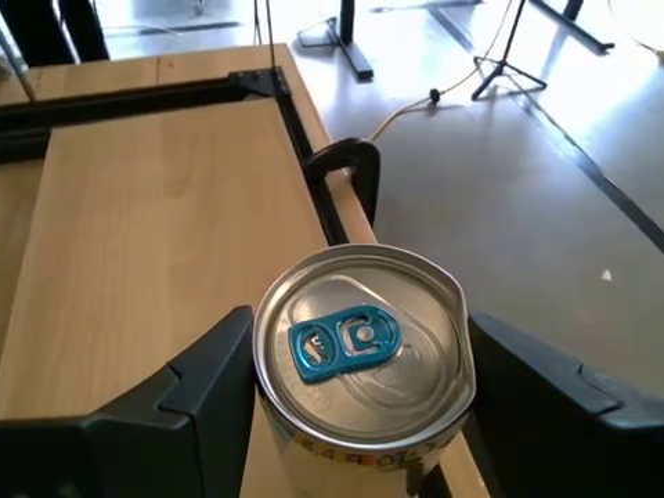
[INFO] the spot at pixel (417,80) camera distance (m): 2.23
[INFO] closer to camera (the spot at pixel (648,127) vs the spot at pixel (148,97)): spot at pixel (148,97)
[INFO] the spot at pixel (529,263) vs the spot at pixel (54,58) nearer camera: spot at pixel (54,58)
[INFO] the spot at pixel (468,104) depth estimate (m): 2.10
[INFO] the spot at pixel (422,118) range from camera (m): 2.01
[INFO] distance from the spot at pixel (148,97) to the spot at pixel (648,127) (m): 2.27
[INFO] the spot at pixel (468,104) to the spot at pixel (422,118) dist (m): 0.26
